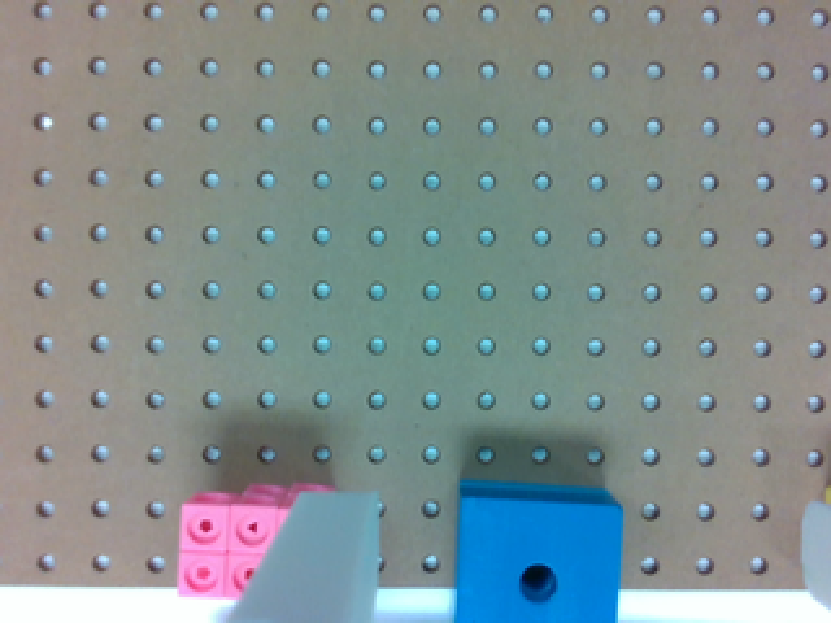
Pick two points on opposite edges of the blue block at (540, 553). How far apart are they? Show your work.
True size ≈ 6.7 cm
Edge pixels: (457, 551), (620, 556)
Size in the image = √((620 - 457)² + (556 - 551)²) = 163 px
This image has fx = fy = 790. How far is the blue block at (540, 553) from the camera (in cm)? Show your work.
Distance from the camera = focal length · true size / size in the image = 790 · 6.7 / 163 = 32.5 cm
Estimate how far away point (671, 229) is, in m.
0.360
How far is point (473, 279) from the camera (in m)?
0.359
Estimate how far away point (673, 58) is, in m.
0.359
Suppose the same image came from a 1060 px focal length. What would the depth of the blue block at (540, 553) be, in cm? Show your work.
Distance from the camera = focal length · true size / size in the image = 1060 · 6.7 / 163 = 43.6 cm
